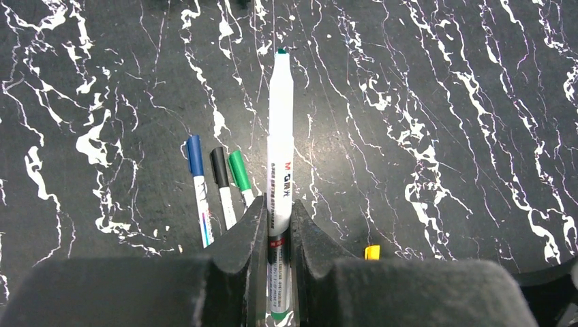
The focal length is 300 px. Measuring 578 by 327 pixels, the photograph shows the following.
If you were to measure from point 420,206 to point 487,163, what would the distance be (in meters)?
0.110

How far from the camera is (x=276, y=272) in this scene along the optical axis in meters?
0.122

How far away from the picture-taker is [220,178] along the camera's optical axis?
0.985 ft

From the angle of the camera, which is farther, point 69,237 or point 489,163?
point 489,163

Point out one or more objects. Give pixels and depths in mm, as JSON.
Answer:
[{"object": "white pen", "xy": [280, 135], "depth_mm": 105}]

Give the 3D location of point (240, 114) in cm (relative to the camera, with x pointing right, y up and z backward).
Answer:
(-4.7, 5.5, -31.8)

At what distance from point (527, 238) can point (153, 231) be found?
1.420ft

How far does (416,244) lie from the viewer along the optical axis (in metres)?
0.332

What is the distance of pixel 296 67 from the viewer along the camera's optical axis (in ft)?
1.107

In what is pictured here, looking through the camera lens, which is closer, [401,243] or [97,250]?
[97,250]

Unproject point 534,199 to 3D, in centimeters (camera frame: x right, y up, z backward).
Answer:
(31.7, -4.3, -36.7)

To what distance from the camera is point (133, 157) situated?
0.293m

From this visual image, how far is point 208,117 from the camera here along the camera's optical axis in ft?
1.022

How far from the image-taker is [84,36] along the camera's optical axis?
301 millimetres

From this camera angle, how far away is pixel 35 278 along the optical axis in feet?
0.107

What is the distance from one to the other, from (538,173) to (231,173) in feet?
1.274

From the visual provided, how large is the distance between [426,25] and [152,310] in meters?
0.445

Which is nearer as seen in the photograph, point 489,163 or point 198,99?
point 198,99
